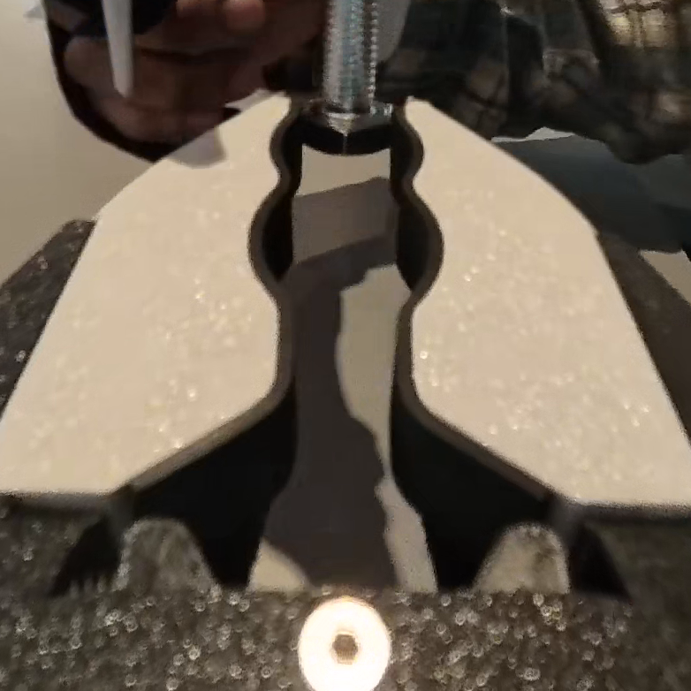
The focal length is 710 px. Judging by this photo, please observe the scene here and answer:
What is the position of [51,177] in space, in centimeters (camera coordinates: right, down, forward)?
(-14.7, -8.6, 34.6)

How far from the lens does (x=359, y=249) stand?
0.333m

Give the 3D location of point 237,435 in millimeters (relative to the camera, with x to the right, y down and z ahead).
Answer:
(-10, 7, 72)

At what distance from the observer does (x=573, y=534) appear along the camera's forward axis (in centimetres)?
6.9

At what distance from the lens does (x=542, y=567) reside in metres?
0.064

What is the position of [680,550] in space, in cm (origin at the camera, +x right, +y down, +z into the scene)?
(2.8, 1.6, 6.6)

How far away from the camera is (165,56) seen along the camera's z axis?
0.618ft

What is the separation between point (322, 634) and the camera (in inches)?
2.29

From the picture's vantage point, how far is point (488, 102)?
1.031 feet

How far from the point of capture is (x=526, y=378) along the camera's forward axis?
0.078 m

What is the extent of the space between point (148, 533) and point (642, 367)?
0.169ft

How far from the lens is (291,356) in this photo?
7.9cm

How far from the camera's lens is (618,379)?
0.255 ft
